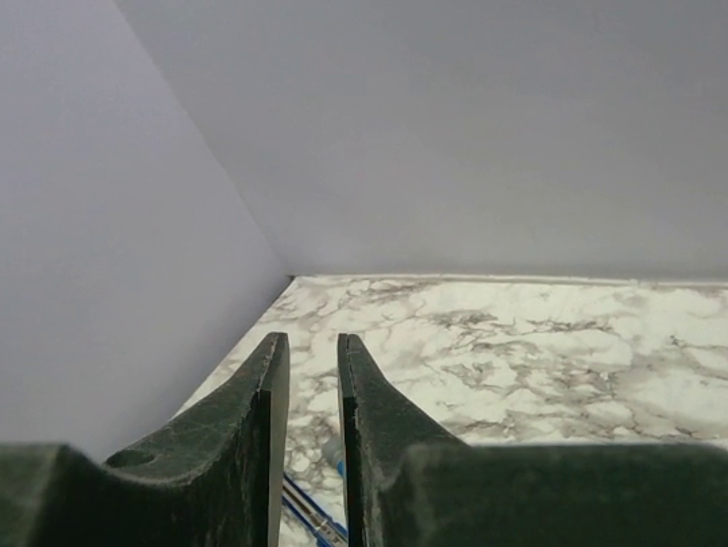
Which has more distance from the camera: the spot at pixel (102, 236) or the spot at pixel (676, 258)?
the spot at pixel (102, 236)
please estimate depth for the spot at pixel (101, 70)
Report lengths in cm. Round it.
approximately 84 cm
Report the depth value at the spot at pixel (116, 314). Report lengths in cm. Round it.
approximately 86 cm
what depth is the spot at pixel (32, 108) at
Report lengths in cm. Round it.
approximately 77 cm
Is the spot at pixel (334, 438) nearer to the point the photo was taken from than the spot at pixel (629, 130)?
nope
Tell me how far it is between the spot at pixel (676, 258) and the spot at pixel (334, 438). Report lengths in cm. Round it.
approximately 45 cm
